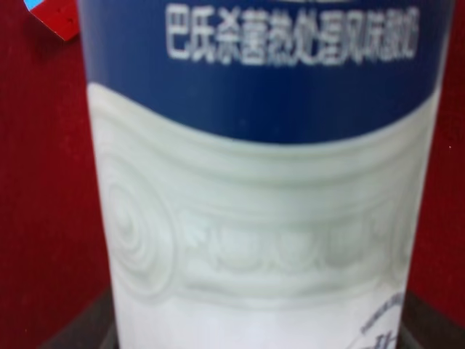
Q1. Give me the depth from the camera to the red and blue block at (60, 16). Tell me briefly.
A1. About 41.1cm.

